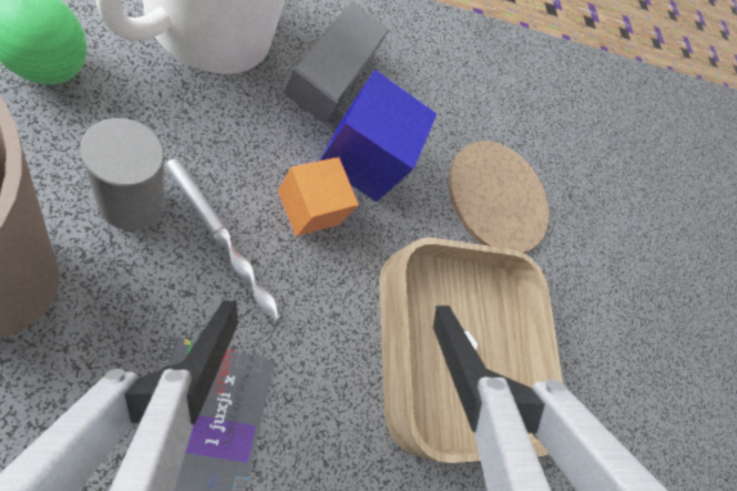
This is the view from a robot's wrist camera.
The distance separating the cylinder from the fingertips is 9.8 cm.
The lateral correction needed for the tray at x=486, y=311 is to the right.
To bring the fingertips to the block at x=335, y=62, the gripper must move 0.2 cm to the left, 8.7 cm up and 14.8 cm forward.
I need to move sideways to line up with the block at x=381, y=136, and the move is 2.3 cm to the right.
The left-right offset of the block at x=317, y=196 with respect to the end effector is 1.1 cm to the left.
The gripper's vertical error to the card, expressed in its own frame, is 7.9 cm down.
